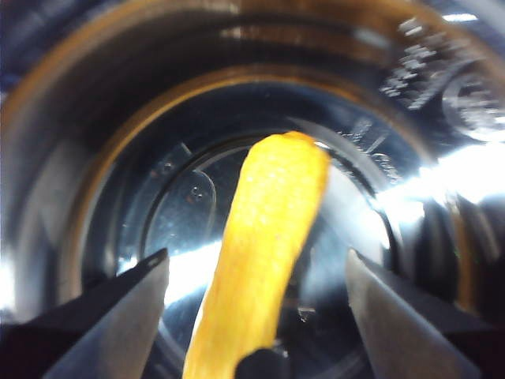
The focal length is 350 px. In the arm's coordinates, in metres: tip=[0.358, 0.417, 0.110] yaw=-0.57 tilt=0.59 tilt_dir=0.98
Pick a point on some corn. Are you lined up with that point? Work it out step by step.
Corn: pixel (265, 245)
Where the gripper would land: (258, 257)
Gap right in the picture ≈ 0.003 m
Gap up in the picture ≈ 0.004 m
Picture right, in the arm's axes = (cos(yaw), sin(yaw)) = (cos(-0.57), sin(-0.57)) = (0.842, -0.540)
Picture up, in the arm's axes = (-sin(yaw), cos(yaw)) = (0.540, 0.842)
Move = gap right * picture right + gap up * picture up = 0.003 * (0.842, -0.540) + 0.004 * (0.540, 0.842) = (0.005, 0.002) m
New position = tip + move = (0.358, 0.417) + (0.005, 0.002) = (0.363, 0.419) m
Length of the move = sqrt(0.005^2 + 0.002^2) = 0.005 m
Lined up (within 0.02 m)? 0.005 < 0.02, so yes
